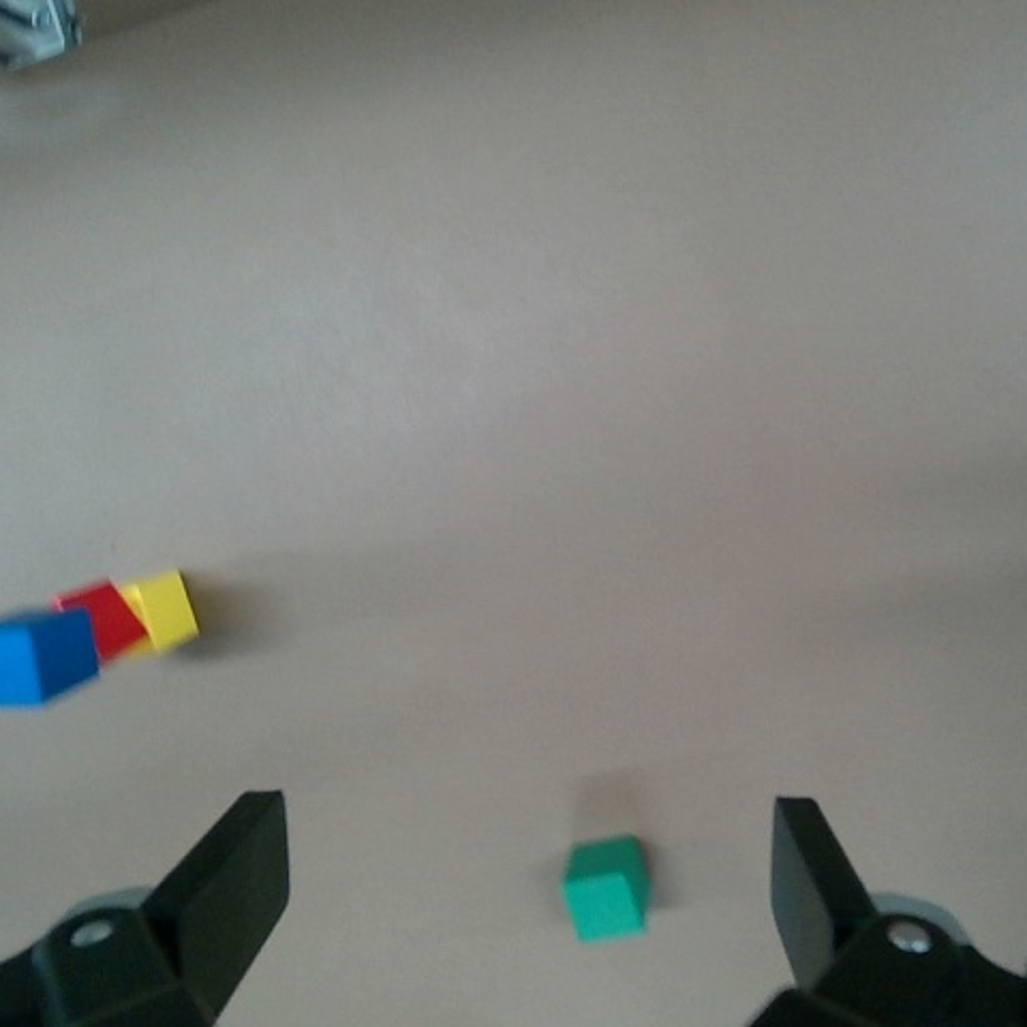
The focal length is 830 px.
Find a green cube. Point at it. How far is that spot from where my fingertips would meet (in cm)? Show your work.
Where the fingertips would meet: at (539, 818), depth: about 16.4 cm
Green cube: at (608, 888), depth: about 56.2 cm
Forward = object depth - fingertip depth = 56.2 - 16.4 = 39.8 cm
Right of the fingertips: about 2.1 cm
Down from the fingertips: about 19.4 cm
Straight-line distance = sqrt(forward^2 + right^2 + down^2) = sqrt(39.8^2 + 2.1^2 + 19.4^2) = 44.3 cm
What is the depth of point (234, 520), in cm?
61.1
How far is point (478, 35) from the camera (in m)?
0.522
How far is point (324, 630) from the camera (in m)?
0.619
